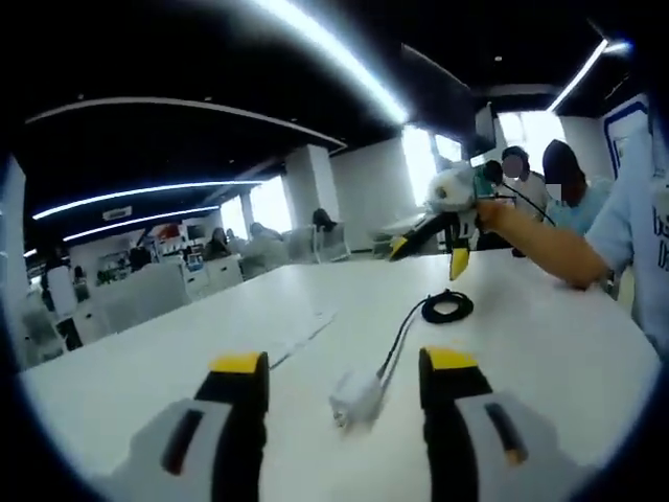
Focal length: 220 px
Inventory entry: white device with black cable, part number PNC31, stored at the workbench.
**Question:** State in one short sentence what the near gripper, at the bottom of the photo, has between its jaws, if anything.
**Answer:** The near gripper's jaws are open and not holding anything.

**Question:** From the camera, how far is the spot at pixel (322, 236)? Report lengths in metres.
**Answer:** 2.8

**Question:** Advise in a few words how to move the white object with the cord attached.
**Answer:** Grip the white body, don't tug the cord.

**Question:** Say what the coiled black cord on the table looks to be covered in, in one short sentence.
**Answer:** It looks to be covered in flexible plastic or rubber.

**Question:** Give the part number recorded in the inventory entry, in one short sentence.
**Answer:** The part number recorded is PNC31.

